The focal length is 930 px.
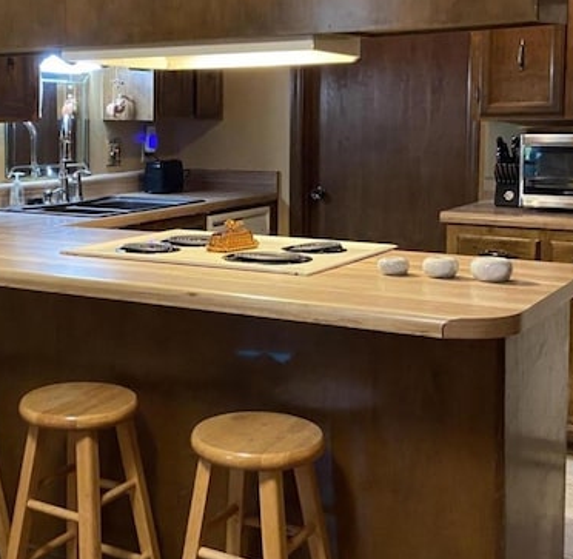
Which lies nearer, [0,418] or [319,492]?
[319,492]

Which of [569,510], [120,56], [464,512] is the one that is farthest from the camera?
[569,510]

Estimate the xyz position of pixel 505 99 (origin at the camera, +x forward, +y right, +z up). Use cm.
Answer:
(402, 94, 78)

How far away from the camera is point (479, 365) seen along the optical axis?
2.08 m

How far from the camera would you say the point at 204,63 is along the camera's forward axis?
8.66ft

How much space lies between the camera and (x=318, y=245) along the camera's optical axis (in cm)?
272

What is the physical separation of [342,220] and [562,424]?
103 inches

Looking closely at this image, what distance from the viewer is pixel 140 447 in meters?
2.55

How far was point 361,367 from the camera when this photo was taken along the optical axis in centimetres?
223

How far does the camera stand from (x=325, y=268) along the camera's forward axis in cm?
235

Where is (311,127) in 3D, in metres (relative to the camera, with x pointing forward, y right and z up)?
(5.06, 0.14, 0.83)

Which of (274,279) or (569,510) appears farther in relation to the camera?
(569,510)

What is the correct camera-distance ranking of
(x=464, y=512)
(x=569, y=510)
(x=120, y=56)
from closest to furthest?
(x=464, y=512), (x=120, y=56), (x=569, y=510)

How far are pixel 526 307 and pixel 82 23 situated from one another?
1394mm

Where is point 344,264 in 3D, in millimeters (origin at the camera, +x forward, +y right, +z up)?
(2455, 150, 41)

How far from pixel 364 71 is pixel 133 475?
299 cm

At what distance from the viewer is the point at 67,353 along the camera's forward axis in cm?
265

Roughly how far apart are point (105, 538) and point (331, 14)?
1.57 metres

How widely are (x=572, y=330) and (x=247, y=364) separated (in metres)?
1.86

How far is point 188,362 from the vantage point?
2460 mm

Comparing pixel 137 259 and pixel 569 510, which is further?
pixel 569 510

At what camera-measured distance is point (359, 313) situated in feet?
6.19

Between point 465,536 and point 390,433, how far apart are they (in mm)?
272
